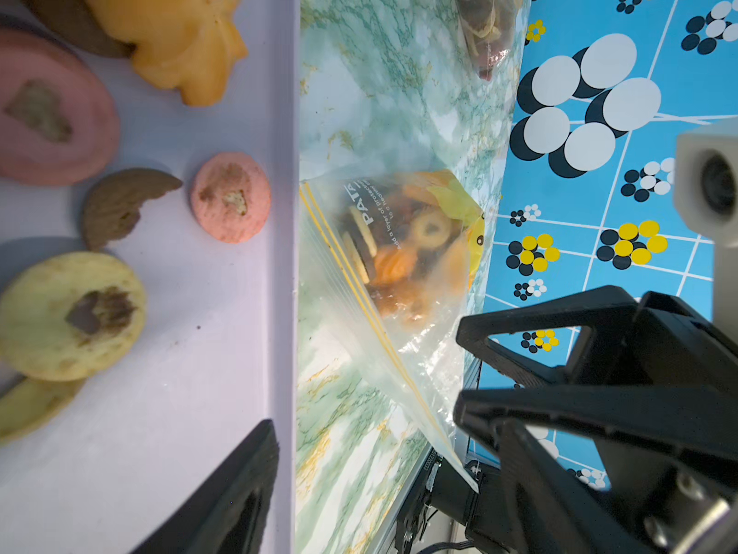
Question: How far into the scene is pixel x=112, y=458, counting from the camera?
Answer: Approximately 11.0 cm.

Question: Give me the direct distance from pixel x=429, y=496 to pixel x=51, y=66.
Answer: Approximately 55.5 cm.

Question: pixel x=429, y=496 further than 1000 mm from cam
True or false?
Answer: False.

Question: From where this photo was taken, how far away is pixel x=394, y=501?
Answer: Approximately 38.7 cm.

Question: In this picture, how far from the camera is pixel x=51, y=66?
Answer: Approximately 7.2 cm.

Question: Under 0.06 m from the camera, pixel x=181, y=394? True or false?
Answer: False.

